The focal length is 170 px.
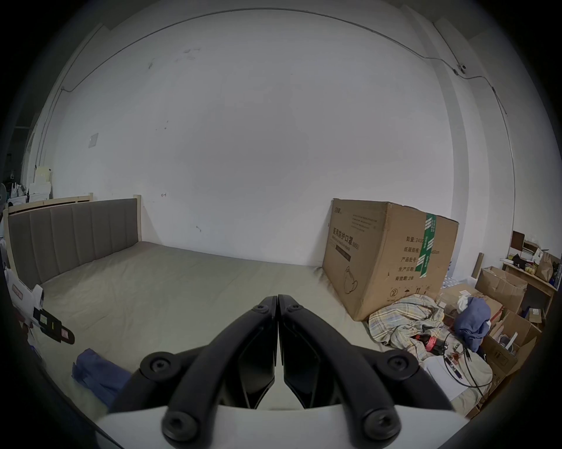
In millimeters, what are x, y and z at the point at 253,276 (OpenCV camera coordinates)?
(-150, 287, 883)

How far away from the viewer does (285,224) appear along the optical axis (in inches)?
44.46

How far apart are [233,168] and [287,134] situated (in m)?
0.429

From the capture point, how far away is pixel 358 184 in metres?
1.094

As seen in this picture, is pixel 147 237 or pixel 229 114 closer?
pixel 229 114

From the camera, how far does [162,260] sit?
0.851 m

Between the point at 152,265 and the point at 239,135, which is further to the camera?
the point at 239,135

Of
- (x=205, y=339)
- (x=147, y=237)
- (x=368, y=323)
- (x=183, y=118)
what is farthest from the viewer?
(x=147, y=237)

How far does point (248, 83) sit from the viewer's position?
0.939m

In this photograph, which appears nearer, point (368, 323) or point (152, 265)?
point (368, 323)

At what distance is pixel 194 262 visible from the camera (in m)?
0.921

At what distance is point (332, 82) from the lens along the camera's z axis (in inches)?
37.19

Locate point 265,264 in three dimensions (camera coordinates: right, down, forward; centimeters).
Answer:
(-10.5, 26.1, 108.4)

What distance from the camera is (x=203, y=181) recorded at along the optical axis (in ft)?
3.482

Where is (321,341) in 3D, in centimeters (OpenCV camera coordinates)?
(1.7, 4.9, 5.7)

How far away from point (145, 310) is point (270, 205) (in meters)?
0.919

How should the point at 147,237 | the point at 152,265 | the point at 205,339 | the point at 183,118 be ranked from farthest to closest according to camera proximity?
the point at 147,237, the point at 183,118, the point at 152,265, the point at 205,339

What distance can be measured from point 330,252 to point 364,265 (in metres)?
0.432

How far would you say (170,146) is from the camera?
100.1 cm

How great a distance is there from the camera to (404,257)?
0.529m

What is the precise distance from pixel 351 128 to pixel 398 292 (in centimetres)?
109.7

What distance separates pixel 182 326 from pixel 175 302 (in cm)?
14.2

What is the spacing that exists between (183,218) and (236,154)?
60.1cm
